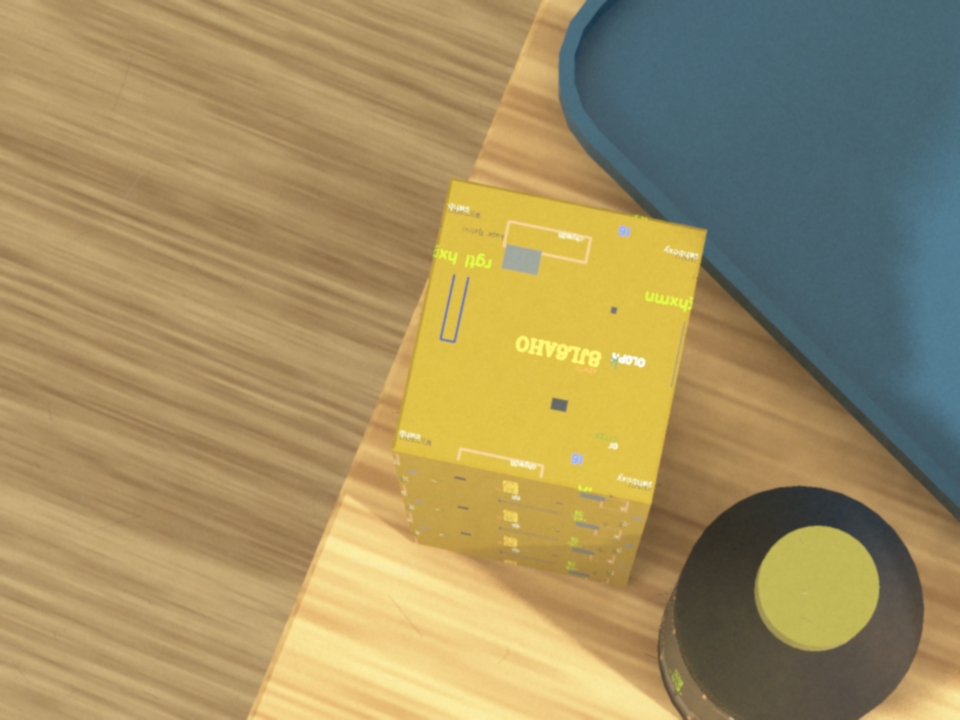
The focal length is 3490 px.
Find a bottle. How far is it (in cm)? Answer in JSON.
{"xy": [791, 612], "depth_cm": 86.4}
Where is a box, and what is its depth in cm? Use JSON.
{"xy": [543, 380], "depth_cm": 85.9}
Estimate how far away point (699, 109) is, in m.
1.07
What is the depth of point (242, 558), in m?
1.78
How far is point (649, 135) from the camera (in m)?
1.07
